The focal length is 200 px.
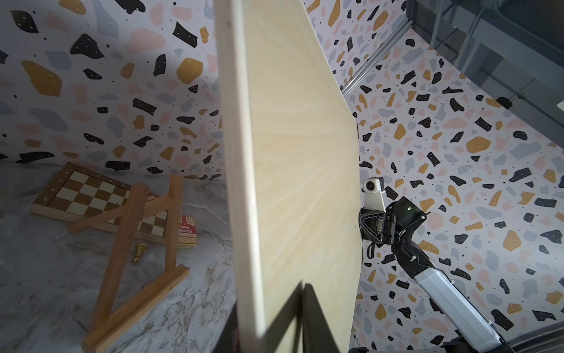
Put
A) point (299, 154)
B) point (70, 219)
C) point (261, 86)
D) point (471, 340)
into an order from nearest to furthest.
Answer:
point (261, 86), point (299, 154), point (70, 219), point (471, 340)

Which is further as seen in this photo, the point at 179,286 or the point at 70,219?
the point at 179,286

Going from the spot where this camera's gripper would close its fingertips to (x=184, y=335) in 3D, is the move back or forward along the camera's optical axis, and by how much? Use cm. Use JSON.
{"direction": "forward", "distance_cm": 31.5}

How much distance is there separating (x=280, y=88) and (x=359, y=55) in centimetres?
85.3

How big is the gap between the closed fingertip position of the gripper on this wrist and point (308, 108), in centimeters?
9.3

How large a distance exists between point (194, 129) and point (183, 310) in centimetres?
44.9

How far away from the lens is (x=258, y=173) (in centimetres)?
6.4

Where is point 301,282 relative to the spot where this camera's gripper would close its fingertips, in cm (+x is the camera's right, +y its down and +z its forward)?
(1.1, -0.6, 0.1)

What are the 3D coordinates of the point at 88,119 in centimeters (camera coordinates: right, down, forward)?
(-41.0, -13.1, 42.5)

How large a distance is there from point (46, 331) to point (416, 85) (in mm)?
1128

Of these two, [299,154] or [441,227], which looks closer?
[299,154]

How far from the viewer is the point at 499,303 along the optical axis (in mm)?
632

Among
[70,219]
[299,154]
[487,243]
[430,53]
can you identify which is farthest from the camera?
[430,53]

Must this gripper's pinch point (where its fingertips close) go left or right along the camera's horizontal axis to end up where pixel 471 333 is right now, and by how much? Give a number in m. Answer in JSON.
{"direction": "right", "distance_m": 0.414}

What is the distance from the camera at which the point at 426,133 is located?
74.2 centimetres

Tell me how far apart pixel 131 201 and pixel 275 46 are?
0.28 metres

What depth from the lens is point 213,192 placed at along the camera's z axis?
0.75 meters

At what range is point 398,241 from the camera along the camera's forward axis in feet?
1.54

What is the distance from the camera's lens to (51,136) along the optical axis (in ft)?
1.34

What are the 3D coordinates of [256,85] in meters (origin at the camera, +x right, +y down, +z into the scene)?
(-0.007, -0.029, 0.062)

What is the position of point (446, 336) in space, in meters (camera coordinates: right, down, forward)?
(0.595, 0.505, 0.698)

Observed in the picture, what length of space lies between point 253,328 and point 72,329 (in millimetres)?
440

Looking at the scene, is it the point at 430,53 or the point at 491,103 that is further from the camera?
the point at 430,53

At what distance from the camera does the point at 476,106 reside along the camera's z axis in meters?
0.68

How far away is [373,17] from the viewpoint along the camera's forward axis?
2.114 feet

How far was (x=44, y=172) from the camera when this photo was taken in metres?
0.41

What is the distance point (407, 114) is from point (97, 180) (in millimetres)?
994
